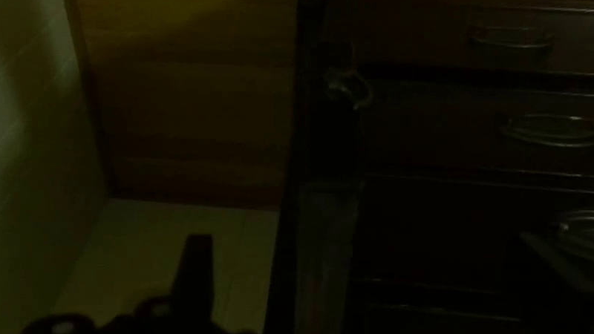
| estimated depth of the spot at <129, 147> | 1.149 metres. |
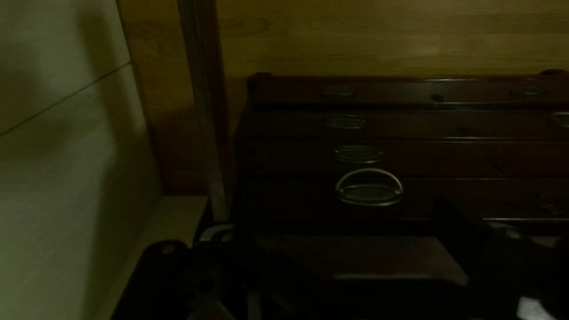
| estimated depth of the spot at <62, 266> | 0.814 metres. |
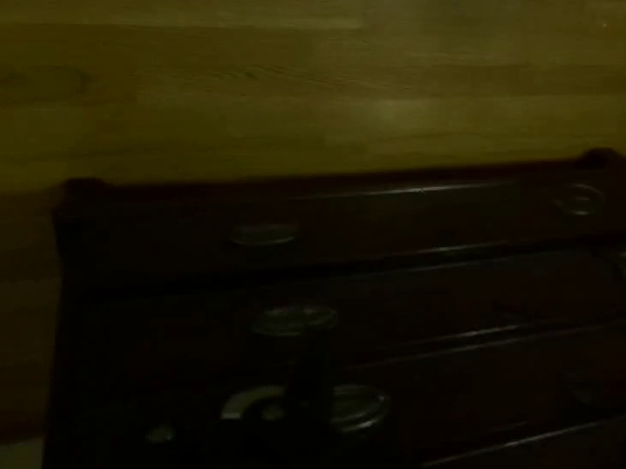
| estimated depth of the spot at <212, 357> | 0.652 metres. |
